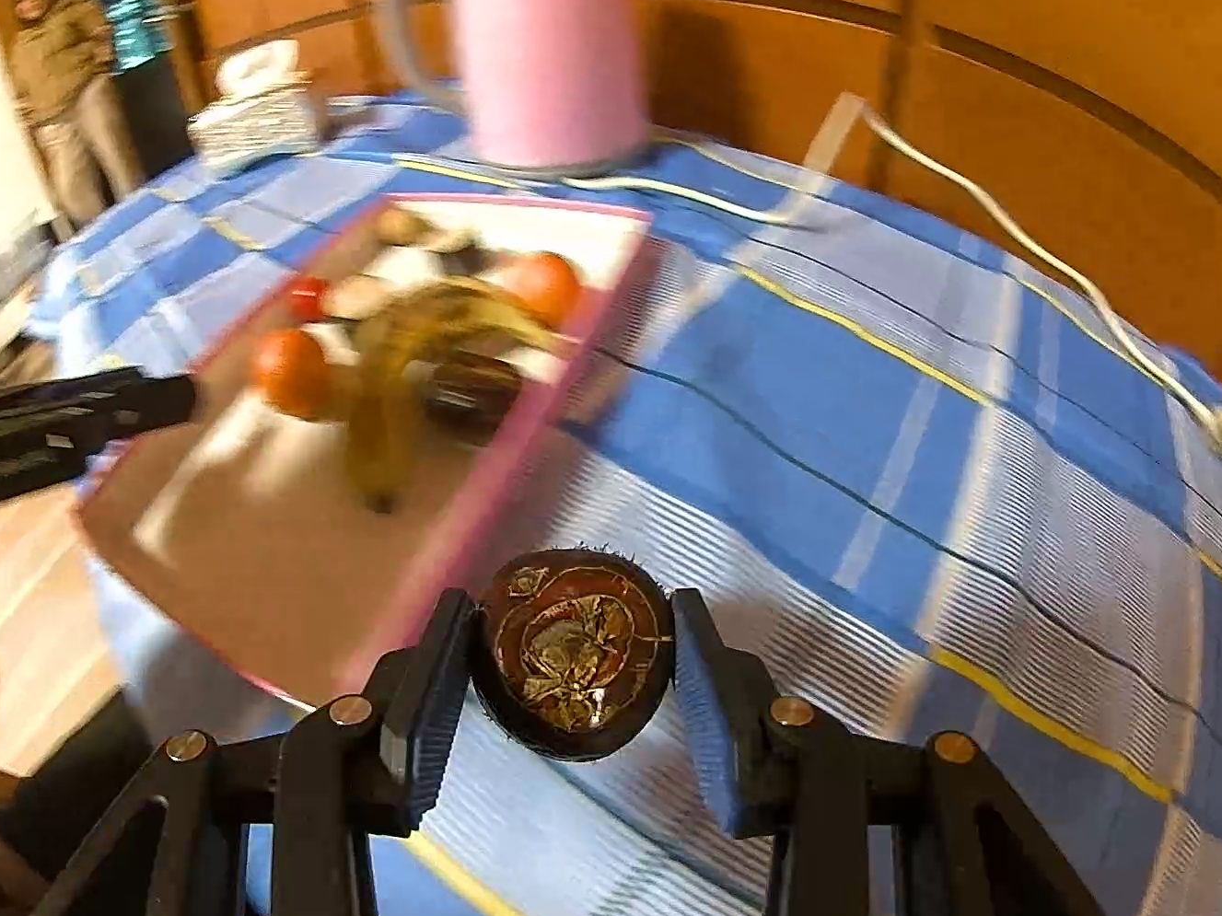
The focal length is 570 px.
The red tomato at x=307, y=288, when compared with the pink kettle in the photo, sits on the left.
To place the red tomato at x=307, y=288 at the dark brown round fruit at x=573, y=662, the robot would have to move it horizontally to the right in the image.
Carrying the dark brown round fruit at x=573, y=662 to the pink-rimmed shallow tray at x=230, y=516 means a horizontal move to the left in the frame.
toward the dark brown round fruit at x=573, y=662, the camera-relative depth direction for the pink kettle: closer
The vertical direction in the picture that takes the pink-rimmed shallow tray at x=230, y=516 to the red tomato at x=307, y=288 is up.
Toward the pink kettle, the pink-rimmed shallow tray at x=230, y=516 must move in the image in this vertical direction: up.
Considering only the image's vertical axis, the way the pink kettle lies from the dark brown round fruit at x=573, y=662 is up.
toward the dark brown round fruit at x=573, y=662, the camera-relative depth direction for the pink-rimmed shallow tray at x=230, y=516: closer
